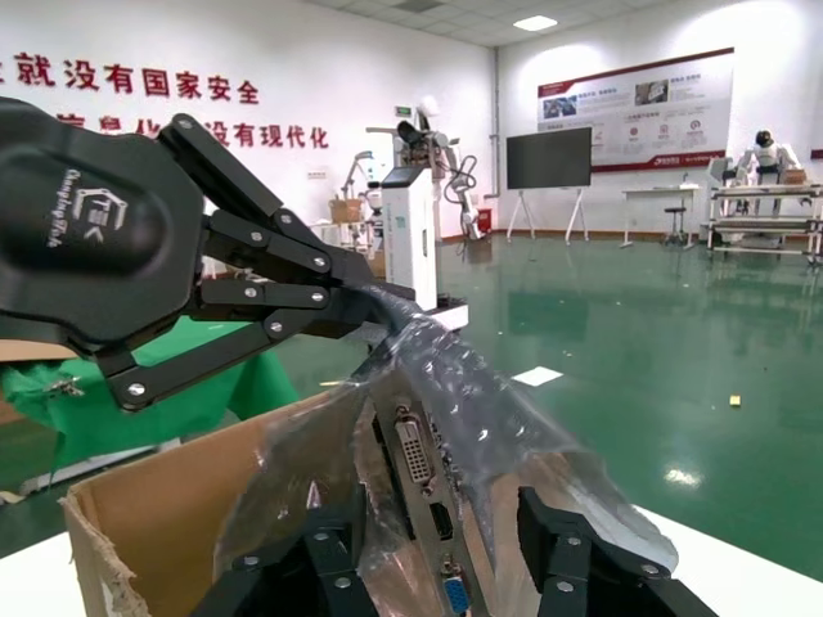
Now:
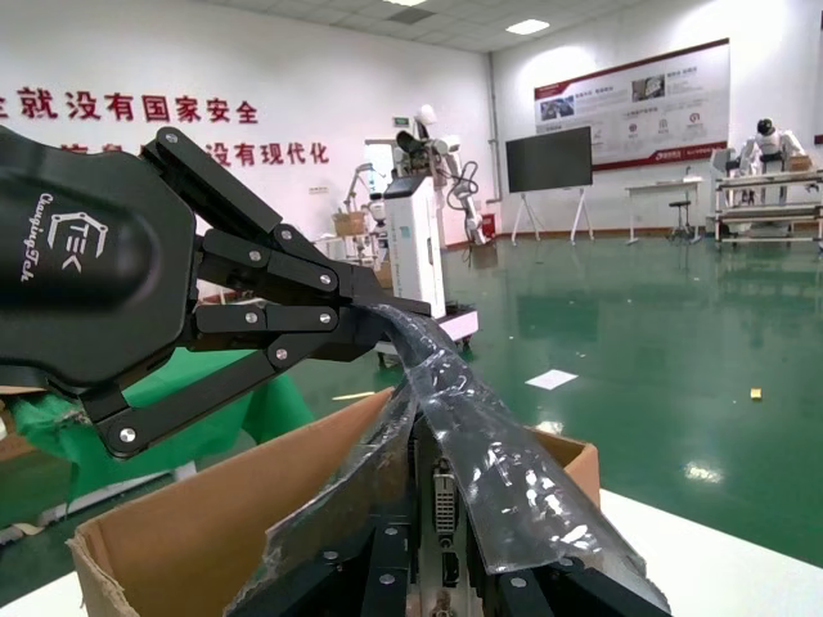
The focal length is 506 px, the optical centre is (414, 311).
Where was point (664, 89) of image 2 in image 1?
[667, 94]
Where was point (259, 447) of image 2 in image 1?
[246, 422]
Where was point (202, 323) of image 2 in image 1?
[206, 294]
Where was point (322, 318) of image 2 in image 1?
[314, 296]
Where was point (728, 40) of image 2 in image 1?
[733, 49]
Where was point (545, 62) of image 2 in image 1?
[551, 60]
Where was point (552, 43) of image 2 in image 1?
[558, 41]
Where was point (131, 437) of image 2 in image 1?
[140, 391]
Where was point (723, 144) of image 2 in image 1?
[721, 153]
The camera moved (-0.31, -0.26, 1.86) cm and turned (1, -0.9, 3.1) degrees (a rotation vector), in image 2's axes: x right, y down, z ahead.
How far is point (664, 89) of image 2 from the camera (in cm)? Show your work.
Same point in image 1: (667, 94)
Lens distortion: small
Without the rotation = (667, 94) rotated by (-1, 0.9, -3.1) degrees = (663, 89)
Parallax in x = 663 - 664 = -1 px, too small to triangulate
Depth by eye ≈ 583.2 cm
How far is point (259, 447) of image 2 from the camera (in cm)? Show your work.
Same point in image 1: (246, 422)
Lens distortion: small
Without the rotation = (246, 422) rotated by (-1, 0.9, -3.1) degrees = (261, 439)
Parallax in y = 439 - 447 = -8 px, too small to triangulate
Depth by eye ≈ 45.3 cm
